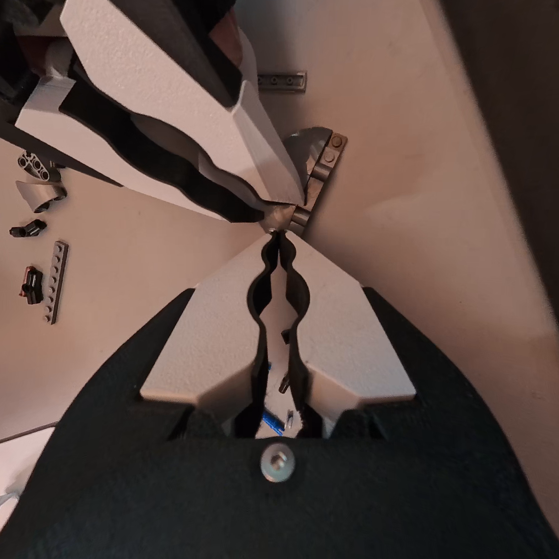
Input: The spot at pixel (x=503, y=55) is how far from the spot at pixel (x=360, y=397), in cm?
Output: 14.2 centimeters
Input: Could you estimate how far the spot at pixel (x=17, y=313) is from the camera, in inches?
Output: 8.8 inches
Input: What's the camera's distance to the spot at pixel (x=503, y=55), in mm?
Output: 108 millimeters
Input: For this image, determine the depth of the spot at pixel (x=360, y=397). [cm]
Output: 6.5 centimeters
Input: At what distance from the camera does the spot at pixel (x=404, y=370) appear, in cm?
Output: 7.0 centimeters
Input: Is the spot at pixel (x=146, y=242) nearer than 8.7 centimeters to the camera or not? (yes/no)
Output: no
